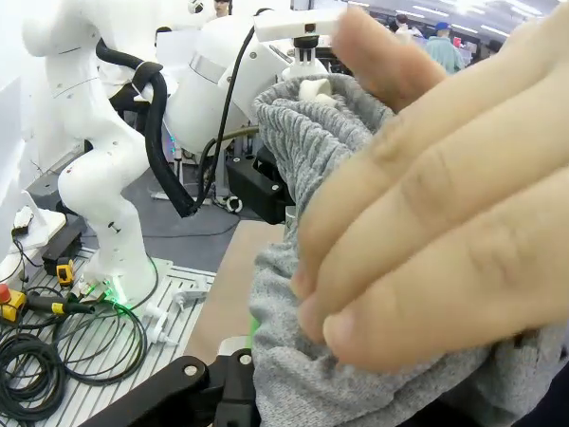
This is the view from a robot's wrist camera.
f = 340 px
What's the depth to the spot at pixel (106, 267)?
~74.4 centimeters
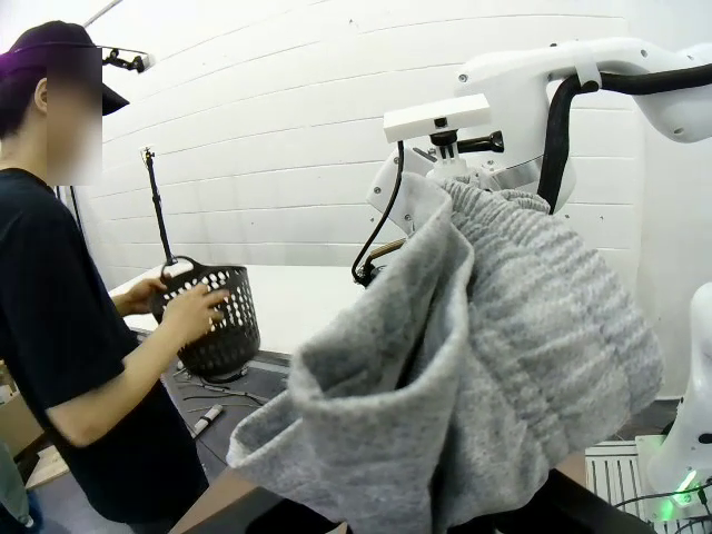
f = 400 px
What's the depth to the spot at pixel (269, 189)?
~204.2 centimeters
